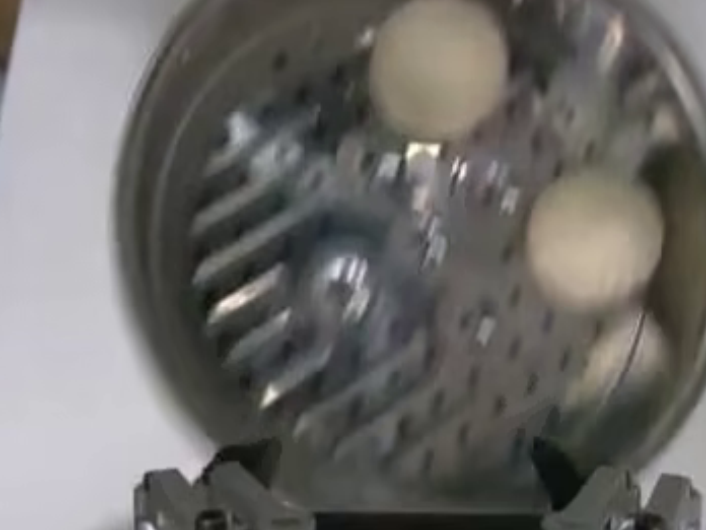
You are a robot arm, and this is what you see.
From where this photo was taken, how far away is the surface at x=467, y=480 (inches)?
14
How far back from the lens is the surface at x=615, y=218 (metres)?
0.34
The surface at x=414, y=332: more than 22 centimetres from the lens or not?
Yes.
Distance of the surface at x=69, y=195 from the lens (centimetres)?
50
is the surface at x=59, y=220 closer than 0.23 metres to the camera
No.
